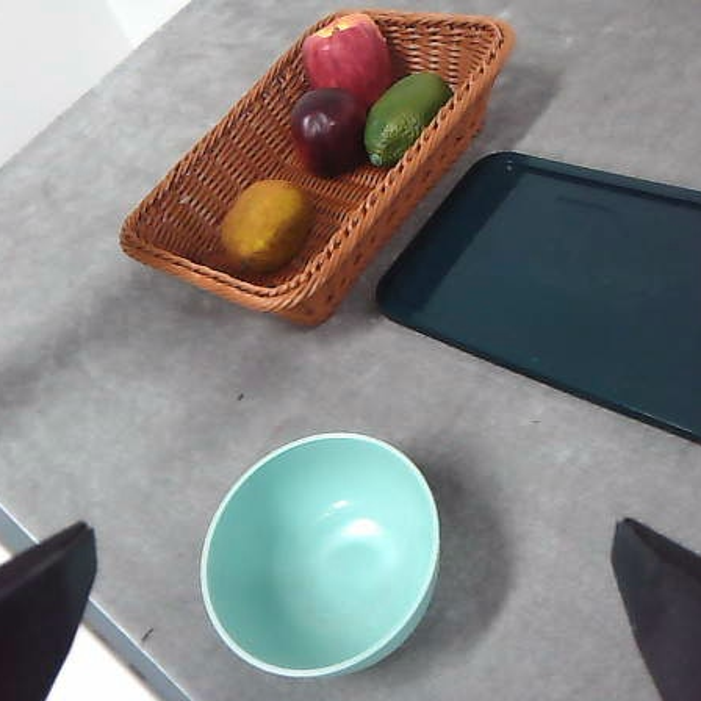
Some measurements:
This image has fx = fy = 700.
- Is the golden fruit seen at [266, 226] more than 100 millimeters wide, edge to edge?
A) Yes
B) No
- B
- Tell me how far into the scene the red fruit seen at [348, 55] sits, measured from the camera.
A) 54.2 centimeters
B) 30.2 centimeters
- A
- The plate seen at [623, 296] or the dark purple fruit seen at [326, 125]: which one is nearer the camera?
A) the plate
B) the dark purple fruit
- A
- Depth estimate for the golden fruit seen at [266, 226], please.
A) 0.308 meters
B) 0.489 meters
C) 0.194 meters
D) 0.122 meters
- B
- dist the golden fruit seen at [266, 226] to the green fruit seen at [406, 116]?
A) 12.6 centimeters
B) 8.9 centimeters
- A
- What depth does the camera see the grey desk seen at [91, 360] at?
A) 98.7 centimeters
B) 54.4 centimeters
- B
